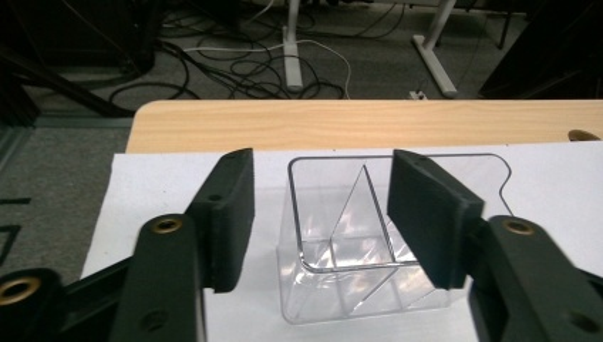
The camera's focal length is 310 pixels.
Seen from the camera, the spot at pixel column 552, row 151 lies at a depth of 34.1 cm.
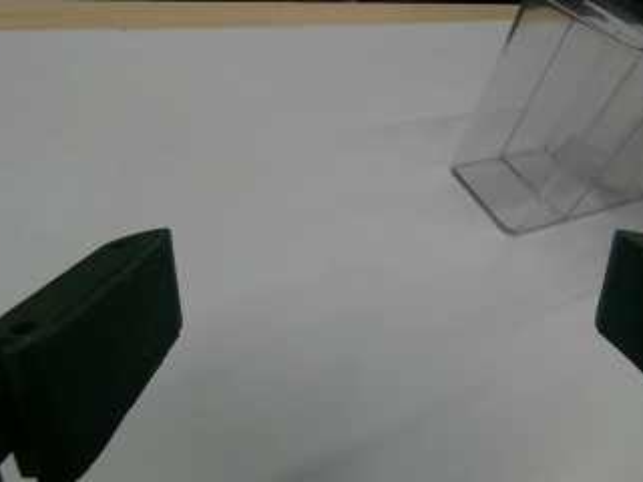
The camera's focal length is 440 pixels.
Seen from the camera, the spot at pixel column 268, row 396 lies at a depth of 15.1 cm.
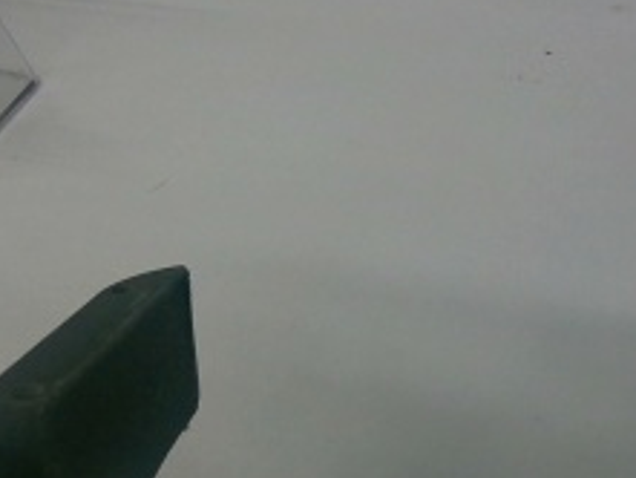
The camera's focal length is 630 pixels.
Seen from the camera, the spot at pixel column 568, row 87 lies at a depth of 19.1 cm.
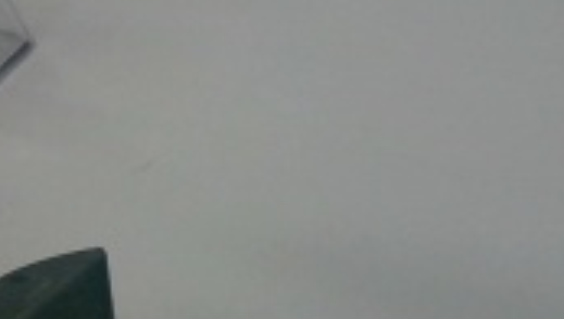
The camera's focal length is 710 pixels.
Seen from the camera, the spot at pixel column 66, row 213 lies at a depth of 19.1 cm.
